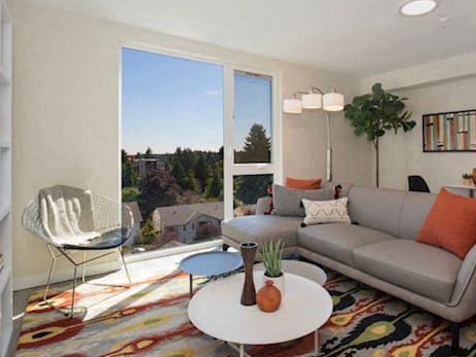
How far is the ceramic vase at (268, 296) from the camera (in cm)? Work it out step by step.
Opposite edges: (268, 279), (268, 312)
True size: about 17.3 cm
Size in the image = 312 - 279 = 33 px
Focal length: about 340 px
Distance = focal length * true size / size in the image = 340 * 17.3 / 33 = 178.2 cm
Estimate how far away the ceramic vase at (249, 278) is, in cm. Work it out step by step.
Opposite edges: (248, 242), (248, 306)
True size: about 35.6 cm
Size in the image = 306 - 242 = 64 px
Distance = focal length * true size / size in the image = 340 * 35.6 / 64 = 189.1 cm
